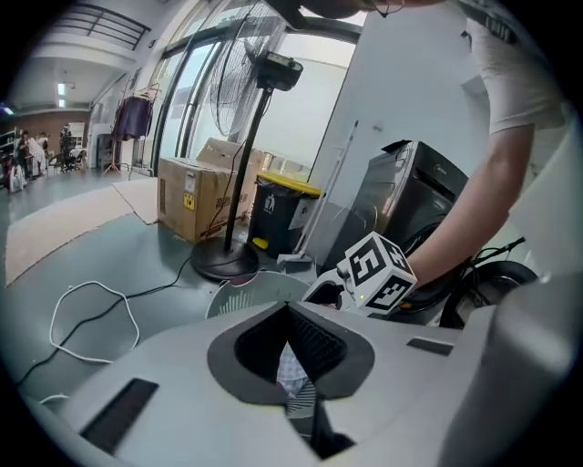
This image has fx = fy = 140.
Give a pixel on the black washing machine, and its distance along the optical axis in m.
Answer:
414,197, 0.323 meters
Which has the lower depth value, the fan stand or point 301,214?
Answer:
The fan stand.
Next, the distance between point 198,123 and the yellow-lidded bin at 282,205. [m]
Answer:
1.782 meters.
